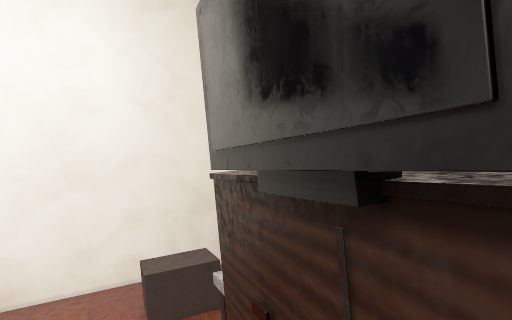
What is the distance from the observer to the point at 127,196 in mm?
2726

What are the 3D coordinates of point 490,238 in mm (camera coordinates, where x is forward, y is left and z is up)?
(334, -228, -76)

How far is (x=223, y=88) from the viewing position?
2.523 ft

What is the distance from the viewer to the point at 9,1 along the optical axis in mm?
2456

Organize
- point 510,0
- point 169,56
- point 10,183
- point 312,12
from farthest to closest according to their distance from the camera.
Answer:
point 169,56 > point 10,183 > point 312,12 > point 510,0

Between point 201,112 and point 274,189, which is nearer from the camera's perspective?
point 274,189

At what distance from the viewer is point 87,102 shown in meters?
2.633

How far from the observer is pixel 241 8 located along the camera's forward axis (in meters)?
0.630

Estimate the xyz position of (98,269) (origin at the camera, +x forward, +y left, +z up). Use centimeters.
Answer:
(263.3, 120.6, -83.8)

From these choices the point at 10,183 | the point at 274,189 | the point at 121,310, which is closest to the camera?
the point at 274,189

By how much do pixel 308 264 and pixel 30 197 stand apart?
2501 millimetres

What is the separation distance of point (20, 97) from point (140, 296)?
65.49 inches

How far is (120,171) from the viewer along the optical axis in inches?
106.73

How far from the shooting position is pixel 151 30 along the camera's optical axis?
282.9 centimetres

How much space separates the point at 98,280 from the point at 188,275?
1.018m

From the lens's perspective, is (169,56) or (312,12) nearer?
(312,12)

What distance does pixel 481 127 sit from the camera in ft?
0.826

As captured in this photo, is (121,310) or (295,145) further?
(121,310)

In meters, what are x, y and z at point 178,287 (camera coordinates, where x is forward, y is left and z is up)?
(2.026, 0.457, -0.751)

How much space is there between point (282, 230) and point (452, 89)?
1.790ft

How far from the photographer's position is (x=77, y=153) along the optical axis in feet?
8.524

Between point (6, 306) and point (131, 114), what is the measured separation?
1615 millimetres

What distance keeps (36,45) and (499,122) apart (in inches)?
117.93
